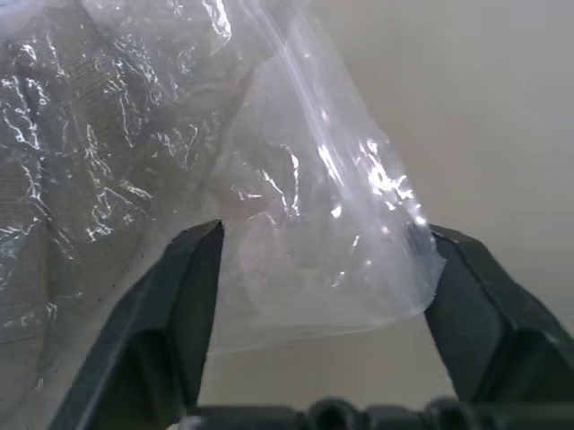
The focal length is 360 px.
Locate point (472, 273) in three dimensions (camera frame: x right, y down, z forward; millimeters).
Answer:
(37, 11, 70)

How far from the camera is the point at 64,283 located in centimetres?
9.5

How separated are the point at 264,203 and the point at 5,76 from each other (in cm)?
8.8

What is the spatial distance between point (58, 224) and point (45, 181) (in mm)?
13

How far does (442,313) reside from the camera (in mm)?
78

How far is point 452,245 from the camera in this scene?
7.8 centimetres

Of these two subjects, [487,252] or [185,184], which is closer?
[487,252]

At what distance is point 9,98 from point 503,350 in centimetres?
14.2

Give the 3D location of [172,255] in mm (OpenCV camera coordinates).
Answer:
(-24, 8, 74)

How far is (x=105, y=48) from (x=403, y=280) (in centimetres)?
12.0

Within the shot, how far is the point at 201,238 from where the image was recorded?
0.261 ft

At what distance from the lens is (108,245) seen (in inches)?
3.95

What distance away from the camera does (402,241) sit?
0.085 metres

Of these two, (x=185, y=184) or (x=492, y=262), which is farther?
(x=185, y=184)

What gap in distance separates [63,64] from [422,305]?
128mm

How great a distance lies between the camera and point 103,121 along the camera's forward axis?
10.9 cm

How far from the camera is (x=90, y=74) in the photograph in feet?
0.371

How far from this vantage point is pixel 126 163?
0.356 ft

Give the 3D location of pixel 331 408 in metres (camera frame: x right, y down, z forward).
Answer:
(0.008, 0.033, 0.060)

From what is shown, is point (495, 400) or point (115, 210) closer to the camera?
point (495, 400)
